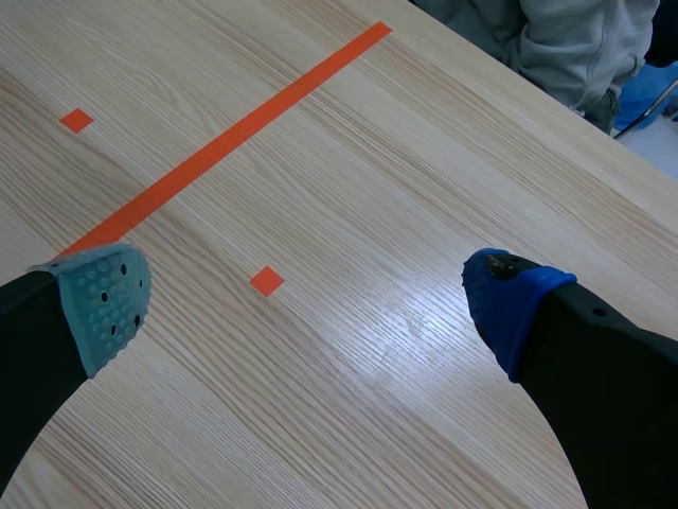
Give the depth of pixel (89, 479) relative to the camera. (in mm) approx. 247mm
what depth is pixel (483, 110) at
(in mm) approx. 453mm
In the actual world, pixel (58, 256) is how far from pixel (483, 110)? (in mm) approx. 424mm
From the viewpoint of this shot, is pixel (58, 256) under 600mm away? yes
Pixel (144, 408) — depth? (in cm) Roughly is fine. approx. 27cm
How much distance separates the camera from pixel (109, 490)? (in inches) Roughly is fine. approx. 10in
